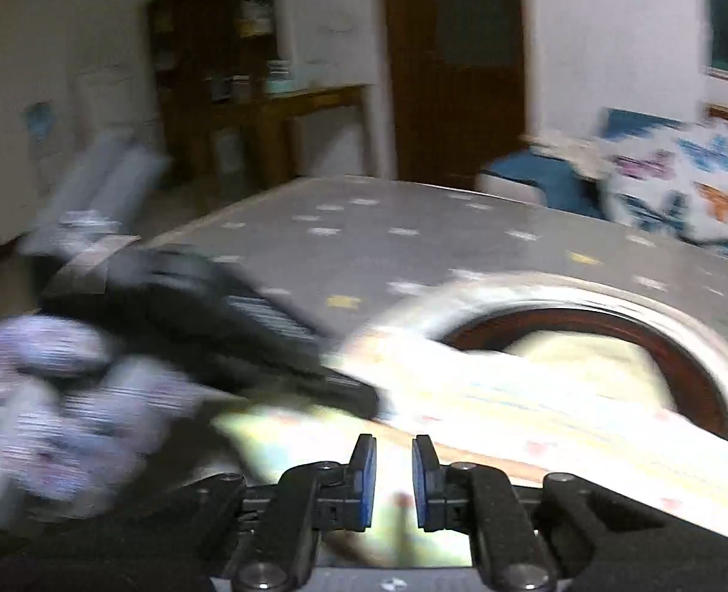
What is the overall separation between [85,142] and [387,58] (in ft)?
9.954

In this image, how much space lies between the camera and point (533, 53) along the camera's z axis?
5.585 feet

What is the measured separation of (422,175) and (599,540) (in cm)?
260.1

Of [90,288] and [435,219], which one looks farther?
[435,219]

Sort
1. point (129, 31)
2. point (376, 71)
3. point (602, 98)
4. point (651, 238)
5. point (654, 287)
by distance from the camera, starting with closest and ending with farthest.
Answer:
point (654, 287) → point (651, 238) → point (602, 98) → point (376, 71) → point (129, 31)

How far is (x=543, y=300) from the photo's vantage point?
355mm

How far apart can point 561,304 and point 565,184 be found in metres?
1.071

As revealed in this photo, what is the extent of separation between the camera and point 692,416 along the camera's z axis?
0.725 ft

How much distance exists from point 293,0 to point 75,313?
301.4 centimetres

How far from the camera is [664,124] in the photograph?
50.62 inches

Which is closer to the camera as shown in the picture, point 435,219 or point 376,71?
point 435,219

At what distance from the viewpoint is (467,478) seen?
0.091 m

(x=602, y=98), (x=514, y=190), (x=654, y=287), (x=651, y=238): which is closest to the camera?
(x=654, y=287)

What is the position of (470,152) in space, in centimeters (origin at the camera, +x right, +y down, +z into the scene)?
(55.5, -77.6, 226.6)

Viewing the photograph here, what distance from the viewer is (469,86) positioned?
2127 millimetres

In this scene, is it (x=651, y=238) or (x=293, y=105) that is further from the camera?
(x=293, y=105)

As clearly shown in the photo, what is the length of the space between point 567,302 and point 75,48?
15.196ft

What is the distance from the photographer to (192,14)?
10.596 feet

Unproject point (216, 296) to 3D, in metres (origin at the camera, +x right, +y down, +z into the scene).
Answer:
(-0.057, 0.000, 0.166)

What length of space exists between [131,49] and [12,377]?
478.0cm

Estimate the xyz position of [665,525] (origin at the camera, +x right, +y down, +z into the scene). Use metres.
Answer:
(0.051, 0.038, 0.056)

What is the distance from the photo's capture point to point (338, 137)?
2.706 m

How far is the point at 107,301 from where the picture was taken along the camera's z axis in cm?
15.6
